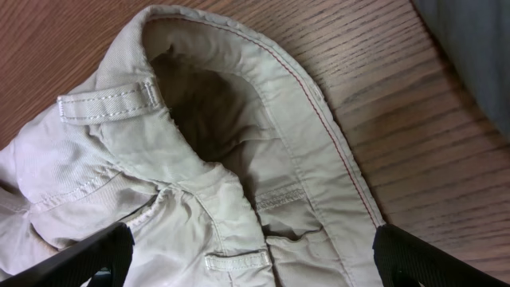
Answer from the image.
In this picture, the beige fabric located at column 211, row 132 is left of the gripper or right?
left

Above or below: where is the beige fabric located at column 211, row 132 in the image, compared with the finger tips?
above

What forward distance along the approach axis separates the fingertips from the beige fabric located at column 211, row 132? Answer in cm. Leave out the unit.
10.8

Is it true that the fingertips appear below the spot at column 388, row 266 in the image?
no

